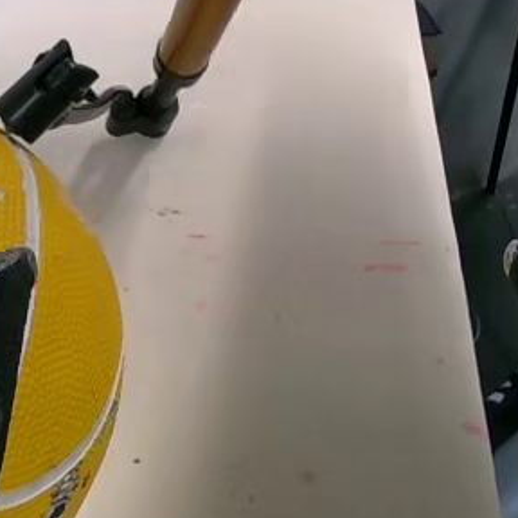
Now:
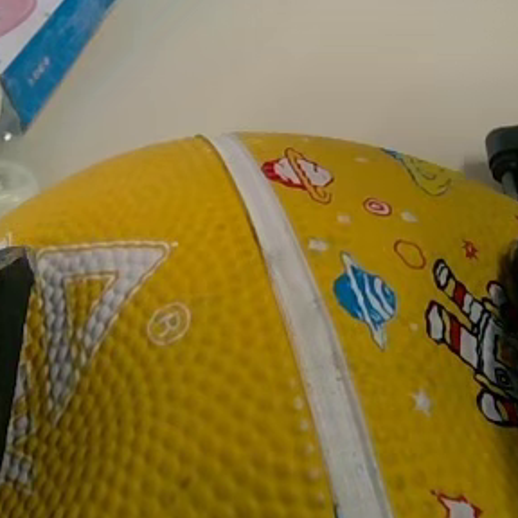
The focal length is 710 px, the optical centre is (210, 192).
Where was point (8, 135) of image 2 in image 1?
out of view
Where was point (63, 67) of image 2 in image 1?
out of view
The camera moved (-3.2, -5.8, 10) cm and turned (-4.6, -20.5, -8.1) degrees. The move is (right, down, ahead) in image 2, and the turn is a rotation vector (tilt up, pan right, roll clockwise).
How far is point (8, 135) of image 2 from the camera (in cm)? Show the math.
In image 1: out of view, so can't triangulate
Depth by eye ≈ 43.4 cm
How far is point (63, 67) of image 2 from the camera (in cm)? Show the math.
In image 1: out of view, so can't triangulate
Depth by eye ≈ 53.2 cm
